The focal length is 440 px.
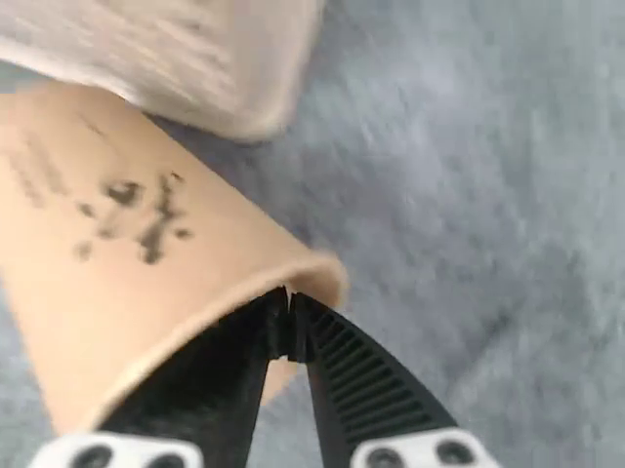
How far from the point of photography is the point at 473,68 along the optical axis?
0.171 meters

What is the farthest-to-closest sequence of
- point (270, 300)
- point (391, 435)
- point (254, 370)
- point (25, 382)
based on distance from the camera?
point (25, 382)
point (270, 300)
point (254, 370)
point (391, 435)

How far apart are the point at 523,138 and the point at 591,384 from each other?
0.101 m

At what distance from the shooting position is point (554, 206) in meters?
0.174

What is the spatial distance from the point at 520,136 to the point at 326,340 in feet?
0.387

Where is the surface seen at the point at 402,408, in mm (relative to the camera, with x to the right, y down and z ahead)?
(16, 34, 87)

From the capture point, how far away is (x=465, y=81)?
171 millimetres

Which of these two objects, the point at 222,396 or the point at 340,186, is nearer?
the point at 222,396

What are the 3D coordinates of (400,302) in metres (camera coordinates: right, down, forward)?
(0.031, 0.027, 0.171)

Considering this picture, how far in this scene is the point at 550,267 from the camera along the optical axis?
0.174m

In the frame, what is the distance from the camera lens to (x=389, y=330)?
0.171 meters

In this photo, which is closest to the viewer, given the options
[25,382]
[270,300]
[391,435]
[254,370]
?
[391,435]

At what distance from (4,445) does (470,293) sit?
0.603 feet

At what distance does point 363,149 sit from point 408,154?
0.018 meters

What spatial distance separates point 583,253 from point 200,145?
154 millimetres

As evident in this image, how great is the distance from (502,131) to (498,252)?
47 millimetres

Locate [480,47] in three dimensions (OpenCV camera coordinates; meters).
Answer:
(0.061, -0.072, 0.171)

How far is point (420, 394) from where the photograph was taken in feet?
0.296

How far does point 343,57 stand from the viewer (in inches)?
6.59

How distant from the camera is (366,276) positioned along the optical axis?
170mm

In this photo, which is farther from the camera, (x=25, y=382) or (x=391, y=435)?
(x=25, y=382)

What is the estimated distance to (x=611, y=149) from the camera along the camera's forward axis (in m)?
0.175

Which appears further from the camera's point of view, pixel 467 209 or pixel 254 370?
pixel 467 209
